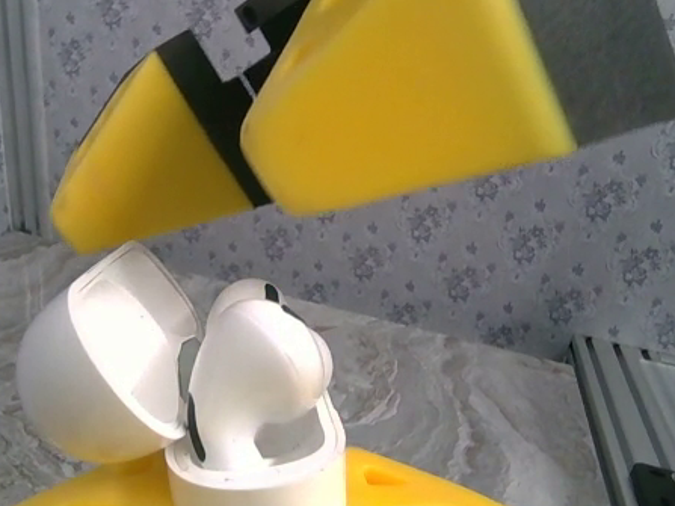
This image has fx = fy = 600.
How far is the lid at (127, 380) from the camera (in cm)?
6.5
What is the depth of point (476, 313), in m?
0.716
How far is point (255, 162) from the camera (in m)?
0.079
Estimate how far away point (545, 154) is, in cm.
7.4
